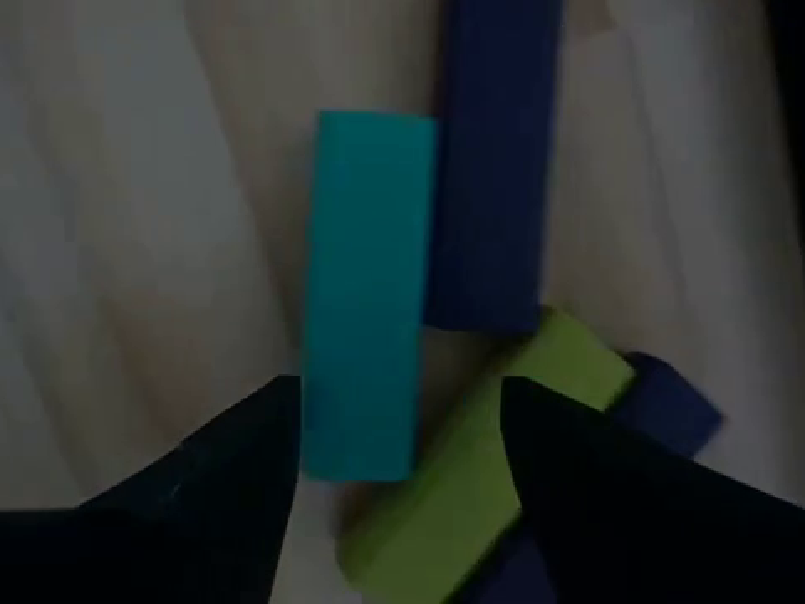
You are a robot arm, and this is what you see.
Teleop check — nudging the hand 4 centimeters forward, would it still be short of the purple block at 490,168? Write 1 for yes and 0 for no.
0

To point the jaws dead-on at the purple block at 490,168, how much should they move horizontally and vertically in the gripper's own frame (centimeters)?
right: 1.9; up: 4.3

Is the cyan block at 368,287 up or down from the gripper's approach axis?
up

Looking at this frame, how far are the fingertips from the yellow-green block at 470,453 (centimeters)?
2.4

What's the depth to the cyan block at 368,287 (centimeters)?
11.2

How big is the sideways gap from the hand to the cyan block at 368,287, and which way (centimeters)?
left: 0.7

